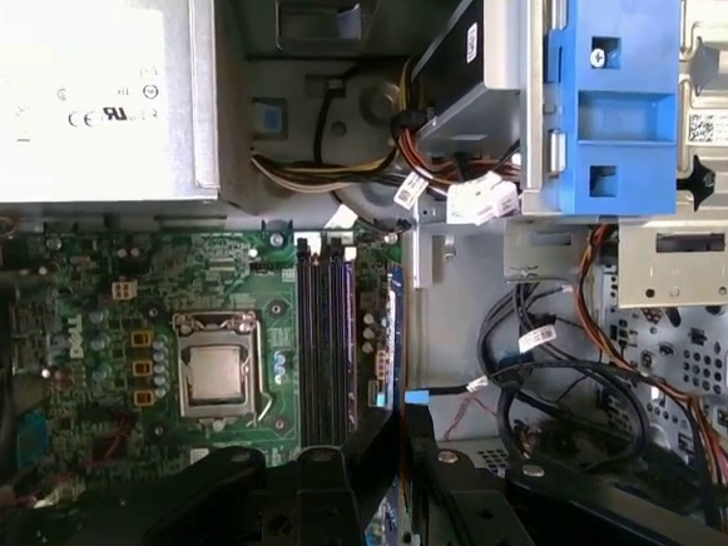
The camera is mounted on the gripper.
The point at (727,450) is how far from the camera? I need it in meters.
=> Somewhere near 0.227 meters.
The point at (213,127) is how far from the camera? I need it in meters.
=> Somewhere near 0.163 meters.
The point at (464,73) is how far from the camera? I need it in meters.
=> Somewhere near 0.196 meters.
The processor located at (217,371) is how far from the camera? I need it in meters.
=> Somewhere near 0.306 meters.
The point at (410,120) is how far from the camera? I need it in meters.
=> Somewhere near 0.258 meters.
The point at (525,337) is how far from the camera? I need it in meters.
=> Somewhere near 0.320 meters.
